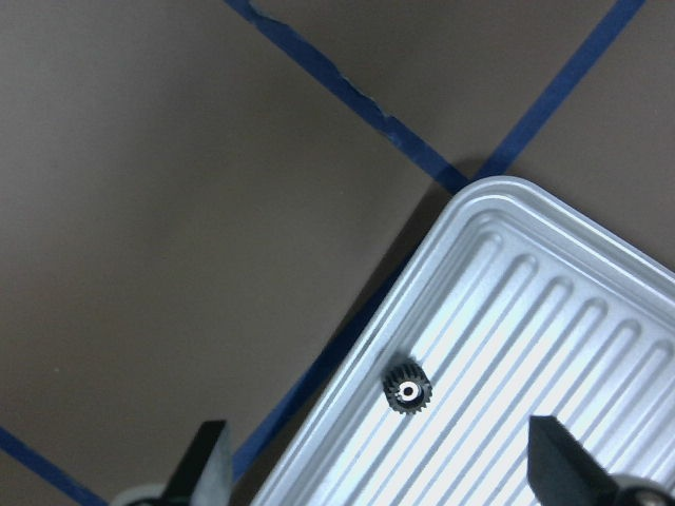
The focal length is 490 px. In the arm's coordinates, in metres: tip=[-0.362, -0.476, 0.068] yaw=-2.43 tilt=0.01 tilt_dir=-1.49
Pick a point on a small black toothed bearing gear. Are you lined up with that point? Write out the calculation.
Small black toothed bearing gear: pixel (406, 384)
Where the gripper would land: (364, 357)
Error right in the image ~ 0.019 m
Error up in the image ~ -0.010 m
Image right, in the arm's axes = (cos(yaw), sin(yaw)) = (cos(-2.43), sin(-2.43)) = (-0.757, -0.653)
Image up, in the arm's axes = (-sin(yaw), cos(yaw)) = (0.653, -0.757)
Move = error right * image right + error up * image up = 0.019 * (-0.757, -0.653) + (-0.010) * (0.653, -0.757) = (-0.021, -0.005) m
Target = tip + move = (-0.362, -0.476) + (-0.021, -0.005) = (-0.383, -0.481) m
Length of the move = sqrt((-0.021)**2 + (-0.005)**2) = 0.022 m
Lined up (within 0.02 m)? 0.022 >= 0.02, so no
